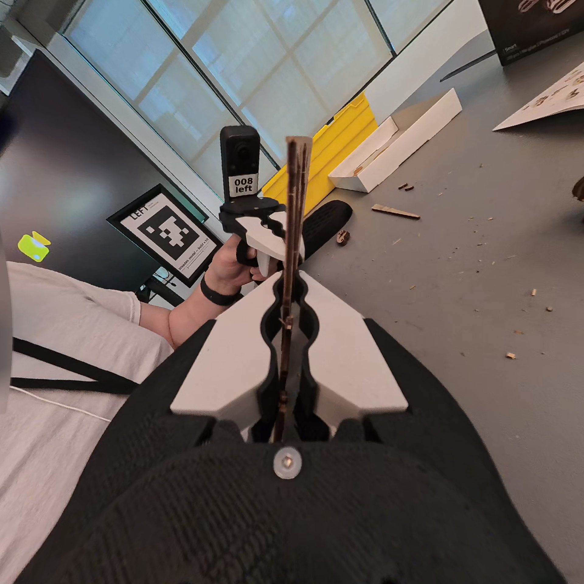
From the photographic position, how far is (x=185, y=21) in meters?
2.205

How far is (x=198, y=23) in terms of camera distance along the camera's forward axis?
221.9 centimetres

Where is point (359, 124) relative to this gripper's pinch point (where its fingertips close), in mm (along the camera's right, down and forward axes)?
(140, -328, 347)

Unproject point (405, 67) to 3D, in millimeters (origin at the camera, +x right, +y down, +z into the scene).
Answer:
(1120, -2221, 2423)

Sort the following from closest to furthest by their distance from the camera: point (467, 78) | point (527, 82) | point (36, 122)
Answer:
1. point (527, 82)
2. point (467, 78)
3. point (36, 122)

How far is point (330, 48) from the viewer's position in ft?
7.789

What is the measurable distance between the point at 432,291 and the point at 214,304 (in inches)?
12.64

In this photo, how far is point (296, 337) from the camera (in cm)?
24.9

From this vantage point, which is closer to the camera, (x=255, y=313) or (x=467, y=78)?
(x=255, y=313)

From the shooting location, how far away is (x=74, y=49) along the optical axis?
215.0 centimetres

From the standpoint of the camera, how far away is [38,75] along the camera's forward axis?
1.105m

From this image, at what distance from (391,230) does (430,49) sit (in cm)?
335.3

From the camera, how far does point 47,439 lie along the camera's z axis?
0.737 ft

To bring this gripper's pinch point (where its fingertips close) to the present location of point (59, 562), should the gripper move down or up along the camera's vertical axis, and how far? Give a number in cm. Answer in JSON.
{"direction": "down", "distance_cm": 5.9}

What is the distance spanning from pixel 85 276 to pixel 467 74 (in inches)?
74.33

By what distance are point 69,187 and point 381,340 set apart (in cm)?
178.9

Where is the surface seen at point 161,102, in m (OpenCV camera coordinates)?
(-1.292, -1.878, 2.430)

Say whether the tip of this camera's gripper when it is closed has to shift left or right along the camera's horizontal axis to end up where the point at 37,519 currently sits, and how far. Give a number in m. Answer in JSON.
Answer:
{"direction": "left", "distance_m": 0.199}

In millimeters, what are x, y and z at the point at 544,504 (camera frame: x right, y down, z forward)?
(82, 69, 80)

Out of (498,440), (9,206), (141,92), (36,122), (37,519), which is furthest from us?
(141,92)

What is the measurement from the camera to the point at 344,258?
294 millimetres

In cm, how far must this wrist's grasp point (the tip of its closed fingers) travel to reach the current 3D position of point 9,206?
191.4

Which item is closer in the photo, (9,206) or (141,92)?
(9,206)

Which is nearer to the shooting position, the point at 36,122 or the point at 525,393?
the point at 525,393

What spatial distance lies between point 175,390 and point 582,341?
0.155 m

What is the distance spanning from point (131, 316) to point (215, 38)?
3.058 metres

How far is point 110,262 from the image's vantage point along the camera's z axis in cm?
146.4
